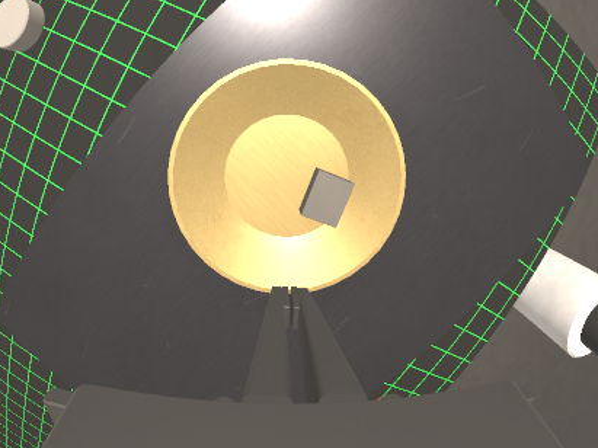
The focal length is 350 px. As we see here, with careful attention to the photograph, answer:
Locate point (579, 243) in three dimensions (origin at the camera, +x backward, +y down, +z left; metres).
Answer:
(-1.057, 0.085, -1.084)

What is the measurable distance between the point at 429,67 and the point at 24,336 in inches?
15.98

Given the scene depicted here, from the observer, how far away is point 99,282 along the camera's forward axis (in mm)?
235

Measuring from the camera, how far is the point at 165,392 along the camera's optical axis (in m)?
0.267

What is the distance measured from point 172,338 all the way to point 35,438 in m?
0.280

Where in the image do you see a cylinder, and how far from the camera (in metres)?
[16, 24], 0.157 metres

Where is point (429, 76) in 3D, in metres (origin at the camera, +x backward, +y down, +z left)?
(-0.215, -0.099, -0.091)

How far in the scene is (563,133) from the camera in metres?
0.233

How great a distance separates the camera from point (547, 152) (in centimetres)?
23.6

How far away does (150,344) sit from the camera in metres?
0.253

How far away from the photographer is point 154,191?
0.221 m

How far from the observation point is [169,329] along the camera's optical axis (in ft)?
0.820

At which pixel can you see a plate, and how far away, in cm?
(269, 170), 22.0 cm

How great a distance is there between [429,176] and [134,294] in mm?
231

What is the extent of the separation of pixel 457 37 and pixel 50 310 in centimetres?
38.4

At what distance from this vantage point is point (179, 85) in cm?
20.4

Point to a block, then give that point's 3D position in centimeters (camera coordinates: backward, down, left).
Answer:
[326, 197], at (-21.0, -1.6, -1.7)
